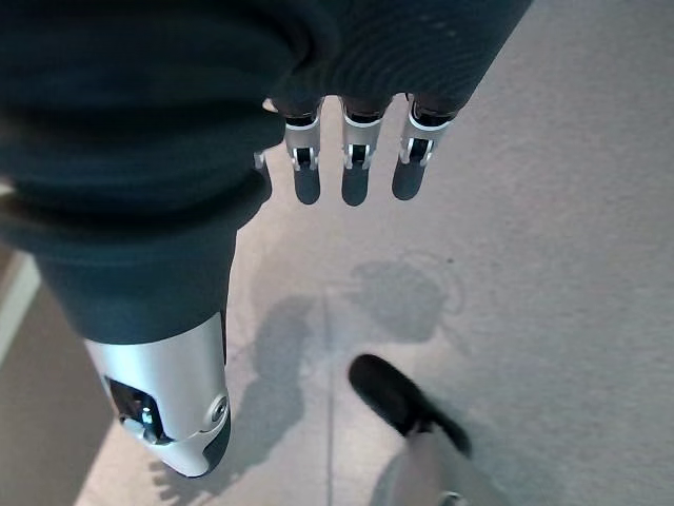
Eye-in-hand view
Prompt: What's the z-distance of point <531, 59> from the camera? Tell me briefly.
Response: In this image, the depth of point <531, 59> is roughly 56.7 centimetres.

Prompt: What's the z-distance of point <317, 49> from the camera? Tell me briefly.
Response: In this image, the depth of point <317, 49> is roughly 7.1 centimetres.

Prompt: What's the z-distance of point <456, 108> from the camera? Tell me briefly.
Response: In this image, the depth of point <456, 108> is roughly 11.9 centimetres.

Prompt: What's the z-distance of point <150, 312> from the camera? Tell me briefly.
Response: In this image, the depth of point <150, 312> is roughly 8.2 centimetres.

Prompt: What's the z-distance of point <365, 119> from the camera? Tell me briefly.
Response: In this image, the depth of point <365, 119> is roughly 15.8 centimetres.

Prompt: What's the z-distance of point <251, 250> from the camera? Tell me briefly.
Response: In this image, the depth of point <251, 250> is roughly 61.7 centimetres.

